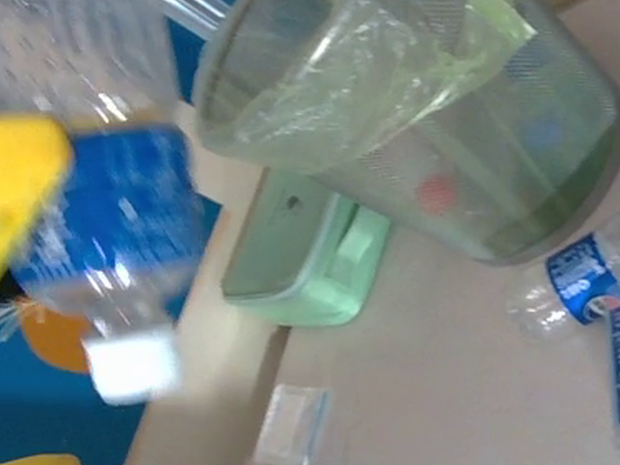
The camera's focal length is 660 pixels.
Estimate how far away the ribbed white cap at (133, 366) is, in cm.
22.5
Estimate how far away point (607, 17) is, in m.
0.64
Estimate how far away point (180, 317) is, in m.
0.84
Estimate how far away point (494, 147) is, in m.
0.48
